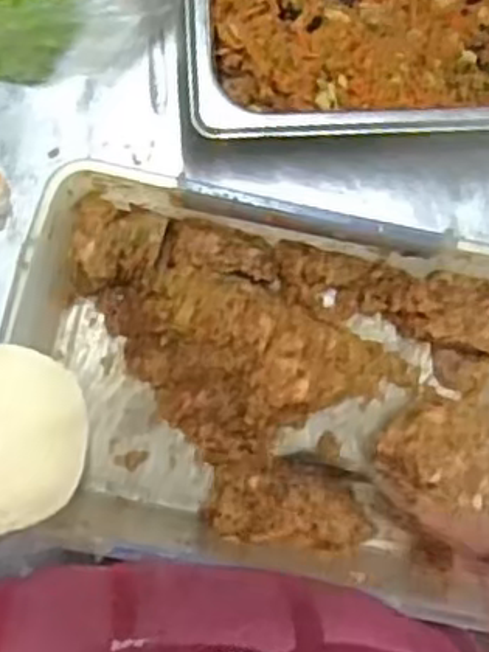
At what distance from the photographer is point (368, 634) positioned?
0.403 metres

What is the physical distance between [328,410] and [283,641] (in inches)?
8.61

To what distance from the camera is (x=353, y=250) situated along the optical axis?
0.561 meters

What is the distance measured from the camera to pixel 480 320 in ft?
1.866

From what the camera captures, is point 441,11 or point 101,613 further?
point 441,11

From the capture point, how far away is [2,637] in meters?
0.412

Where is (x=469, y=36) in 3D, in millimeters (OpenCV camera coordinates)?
(151, -193, 595)

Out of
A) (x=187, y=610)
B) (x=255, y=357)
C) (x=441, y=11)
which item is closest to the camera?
(x=187, y=610)

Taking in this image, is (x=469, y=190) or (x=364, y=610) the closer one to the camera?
(x=364, y=610)

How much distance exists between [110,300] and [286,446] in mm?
142

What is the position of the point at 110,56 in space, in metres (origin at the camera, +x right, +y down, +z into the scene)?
(-0.088, -0.176, 0.587)

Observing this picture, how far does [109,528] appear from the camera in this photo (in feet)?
1.892

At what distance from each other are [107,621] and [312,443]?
0.698 feet

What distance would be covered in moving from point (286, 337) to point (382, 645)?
0.191 metres

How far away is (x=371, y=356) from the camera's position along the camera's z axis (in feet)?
1.902

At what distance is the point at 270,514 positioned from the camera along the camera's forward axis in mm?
558

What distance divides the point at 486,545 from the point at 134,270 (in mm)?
249

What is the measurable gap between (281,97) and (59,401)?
0.225 metres

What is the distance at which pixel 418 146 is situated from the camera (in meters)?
0.600

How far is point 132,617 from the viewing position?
406 mm

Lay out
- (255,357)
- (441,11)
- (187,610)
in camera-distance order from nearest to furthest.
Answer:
(187,610)
(255,357)
(441,11)

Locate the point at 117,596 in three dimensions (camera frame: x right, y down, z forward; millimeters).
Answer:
(-56, 118, 422)

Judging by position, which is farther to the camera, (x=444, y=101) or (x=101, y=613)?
(x=444, y=101)
